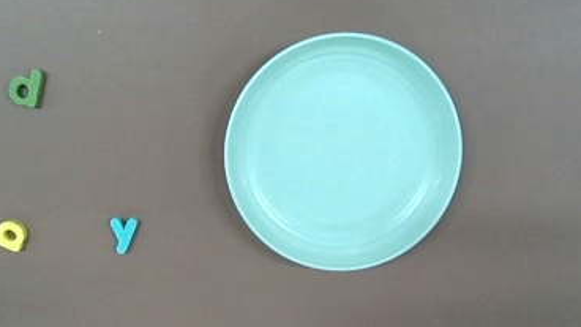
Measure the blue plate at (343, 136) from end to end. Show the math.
True size ≈ 19.9 cm
Opposite edges: (224, 151), (461, 151)
Size in pixels = 461 − 224 = 237 px
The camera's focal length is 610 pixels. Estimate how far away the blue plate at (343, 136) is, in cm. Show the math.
Distance from the camera = focal length × true size / size in pixels = 610 × 19.9 / 237 = 51.2 cm
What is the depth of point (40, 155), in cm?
53.3
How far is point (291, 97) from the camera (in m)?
0.517
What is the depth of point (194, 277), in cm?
56.7
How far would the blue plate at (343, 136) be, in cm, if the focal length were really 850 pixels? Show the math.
Distance from the camera = focal length × true size / size in pixels = 850 × 19.9 / 237 = 71.4 cm
